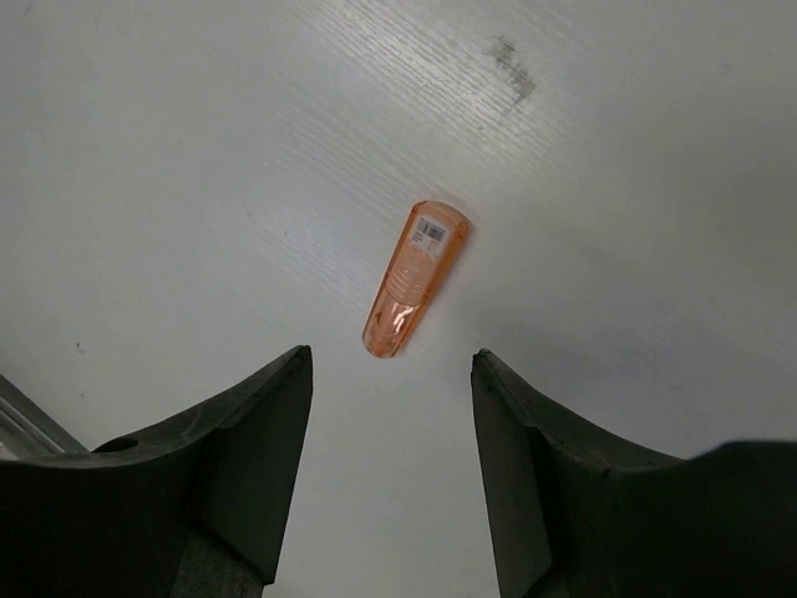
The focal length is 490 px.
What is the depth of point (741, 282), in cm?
19.7
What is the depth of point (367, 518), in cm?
30.0
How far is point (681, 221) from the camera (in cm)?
19.8
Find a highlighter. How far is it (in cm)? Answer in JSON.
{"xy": [414, 278], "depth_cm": 23.2}
